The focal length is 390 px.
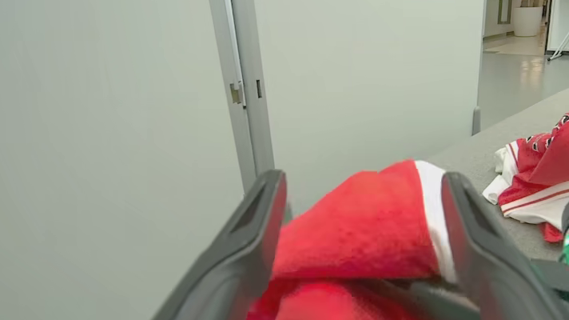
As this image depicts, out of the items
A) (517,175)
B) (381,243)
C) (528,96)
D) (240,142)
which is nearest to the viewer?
(381,243)

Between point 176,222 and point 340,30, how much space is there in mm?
493

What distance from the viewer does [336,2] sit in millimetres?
792

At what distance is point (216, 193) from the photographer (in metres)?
0.718

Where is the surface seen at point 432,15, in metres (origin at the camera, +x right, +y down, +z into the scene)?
(0.403, -0.395, 1.020)

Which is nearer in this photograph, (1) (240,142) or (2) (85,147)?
(2) (85,147)

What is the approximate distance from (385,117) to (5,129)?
0.747m

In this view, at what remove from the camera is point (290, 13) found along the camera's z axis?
0.730 m

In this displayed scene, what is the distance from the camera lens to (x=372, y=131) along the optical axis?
0.955 metres

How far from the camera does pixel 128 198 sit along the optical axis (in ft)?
2.046

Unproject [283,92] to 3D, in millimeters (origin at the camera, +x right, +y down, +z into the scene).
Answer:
(1, -128, 759)

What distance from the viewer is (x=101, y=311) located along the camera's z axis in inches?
24.87

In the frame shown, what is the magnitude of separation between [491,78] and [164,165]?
112.94 inches

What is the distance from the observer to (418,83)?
1040mm

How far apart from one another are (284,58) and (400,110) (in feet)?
1.358

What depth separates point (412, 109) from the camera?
1049mm

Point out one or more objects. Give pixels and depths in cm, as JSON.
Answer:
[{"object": "garment", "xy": [352, 256], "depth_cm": 11.5}]

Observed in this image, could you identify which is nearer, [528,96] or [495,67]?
[528,96]
